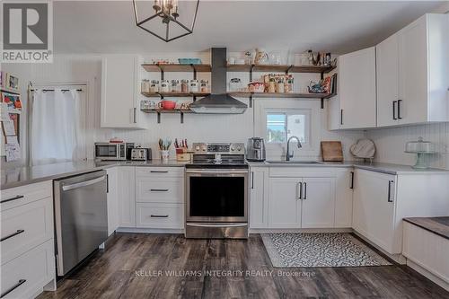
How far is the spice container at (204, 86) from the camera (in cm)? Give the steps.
Opposite edges: (204, 79), (204, 93)
True size: about 18.6 cm
Size in the image = 93 - 79 = 14 px
Focal length: about 220 px
Depth = focal length * true size / size in the image = 220 * 18.6 / 14 = 292.3 cm
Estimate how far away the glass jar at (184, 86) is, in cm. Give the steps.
Opposite edges: (184, 79), (184, 93)
True size: about 18.7 cm
Size in the image = 93 - 79 = 14 px
Depth = focal length * true size / size in the image = 220 * 18.7 / 14 = 293.9 cm
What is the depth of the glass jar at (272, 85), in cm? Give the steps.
Opposite edges: (271, 77), (271, 92)
True size: about 20.5 cm
Size in the image = 92 - 77 = 15 px
Depth = focal length * true size / size in the image = 220 * 20.5 / 15 = 300.7 cm
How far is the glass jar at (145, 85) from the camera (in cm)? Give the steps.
Opposite edges: (145, 79), (145, 92)
True size: about 18.3 cm
Size in the image = 92 - 79 = 13 px
Depth = focal length * true size / size in the image = 220 * 18.3 / 13 = 309.7 cm
